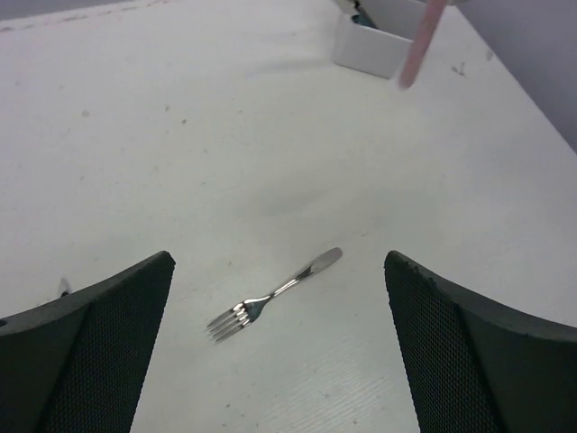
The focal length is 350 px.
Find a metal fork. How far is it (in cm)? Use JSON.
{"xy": [233, 320], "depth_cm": 34.8}
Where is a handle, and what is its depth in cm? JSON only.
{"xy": [334, 254], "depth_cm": 39.6}
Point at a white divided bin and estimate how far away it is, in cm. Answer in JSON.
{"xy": [365, 49], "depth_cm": 47.5}
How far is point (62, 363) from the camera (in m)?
0.08
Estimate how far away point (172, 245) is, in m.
0.36
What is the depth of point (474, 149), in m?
0.50
